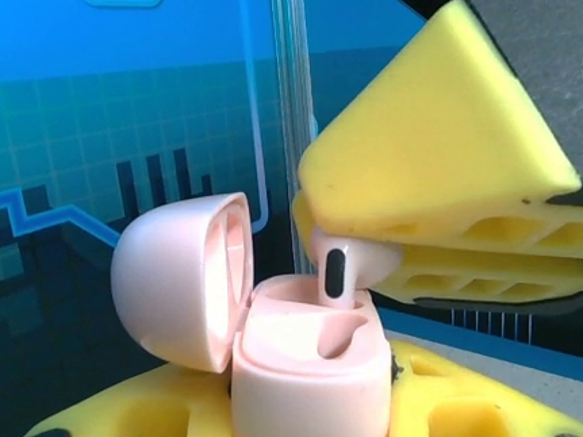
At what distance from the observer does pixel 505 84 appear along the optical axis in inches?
2.87

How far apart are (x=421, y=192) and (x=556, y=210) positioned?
0.061ft

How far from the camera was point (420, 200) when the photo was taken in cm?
7.6

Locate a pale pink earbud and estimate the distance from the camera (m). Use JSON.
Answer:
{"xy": [338, 268], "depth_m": 0.084}

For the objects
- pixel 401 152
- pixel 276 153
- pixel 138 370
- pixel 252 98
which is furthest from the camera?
pixel 276 153

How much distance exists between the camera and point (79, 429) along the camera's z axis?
0.208ft

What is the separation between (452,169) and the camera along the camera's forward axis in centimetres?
7.4

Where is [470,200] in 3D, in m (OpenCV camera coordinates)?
(0.025, -0.002, 0.073)

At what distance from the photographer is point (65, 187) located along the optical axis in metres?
0.589

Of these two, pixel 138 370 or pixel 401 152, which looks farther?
pixel 138 370

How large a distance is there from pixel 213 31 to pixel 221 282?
0.711 m

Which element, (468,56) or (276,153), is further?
(276,153)

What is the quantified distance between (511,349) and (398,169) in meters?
0.716

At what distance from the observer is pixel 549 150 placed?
69 mm

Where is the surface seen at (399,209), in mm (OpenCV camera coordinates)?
(16, -1, 78)

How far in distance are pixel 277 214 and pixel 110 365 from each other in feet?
1.136

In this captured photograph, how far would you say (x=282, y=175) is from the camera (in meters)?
0.865

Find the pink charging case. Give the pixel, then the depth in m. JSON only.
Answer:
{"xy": [310, 387], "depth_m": 0.058}

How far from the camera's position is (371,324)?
0.241 feet
